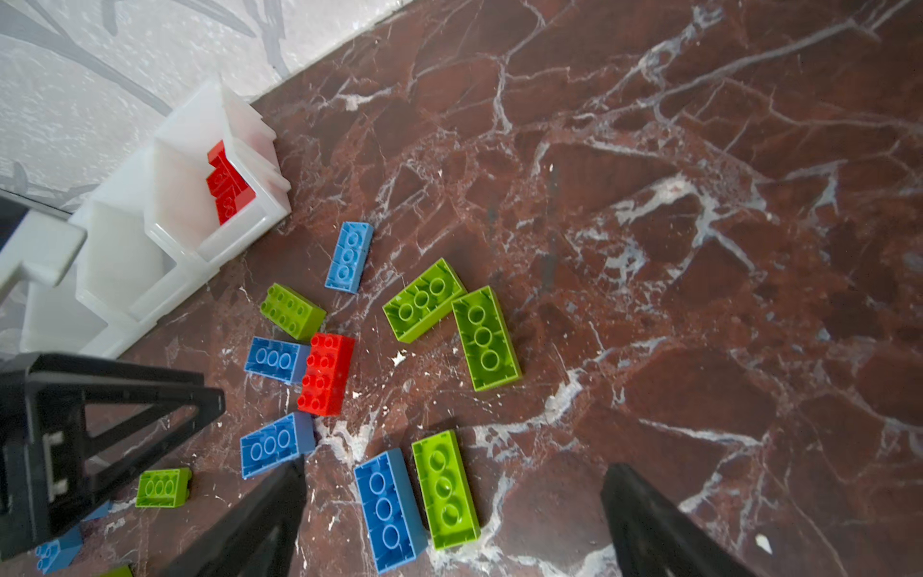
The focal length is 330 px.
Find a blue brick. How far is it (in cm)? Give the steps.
Pixel: (386, 494)
Edges: (364, 518), (415, 502)
Apparent span = sqrt((415 - 364)^2 + (518 - 502)^2) = 53 px
True span: about 3.8 cm
Depth = focal length * true span / apparent span = 330 * 3.8 / 53 = 23.7 cm
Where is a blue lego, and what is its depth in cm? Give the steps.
Pixel: (351, 253)
Edges: (340, 290), (359, 222)
Apparent span = sqrt((359 - 340)^2 + (290 - 222)^2) = 71 px
True span: about 6.5 cm
Depth = focal length * true span / apparent span = 330 * 6.5 / 71 = 30.2 cm
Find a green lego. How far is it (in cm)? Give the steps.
Pixel: (492, 361)
Edges: (462, 345), (508, 331)
Apparent span = sqrt((508 - 462)^2 + (345 - 331)^2) = 48 px
True span: about 3.5 cm
Depth = focal length * true span / apparent span = 330 * 3.5 / 48 = 24.1 cm
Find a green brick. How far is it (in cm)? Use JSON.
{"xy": [453, 523], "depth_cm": 21.9}
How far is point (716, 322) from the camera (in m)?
0.200
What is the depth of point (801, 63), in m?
0.217
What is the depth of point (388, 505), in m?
0.234
